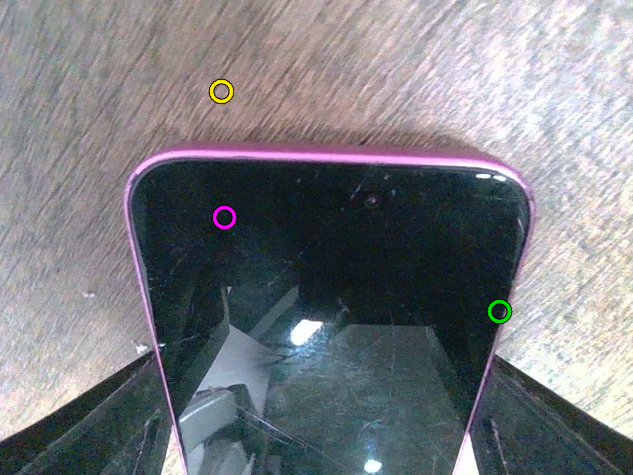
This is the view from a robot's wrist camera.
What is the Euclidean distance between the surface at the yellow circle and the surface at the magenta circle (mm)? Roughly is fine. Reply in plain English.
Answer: Somewhere around 22 millimetres.
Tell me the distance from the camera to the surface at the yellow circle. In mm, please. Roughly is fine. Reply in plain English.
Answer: Approximately 66 millimetres.
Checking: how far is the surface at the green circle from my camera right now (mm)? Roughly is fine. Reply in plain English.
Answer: Approximately 75 millimetres.
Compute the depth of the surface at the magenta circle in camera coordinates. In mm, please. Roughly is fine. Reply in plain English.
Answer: Maybe 69 millimetres.
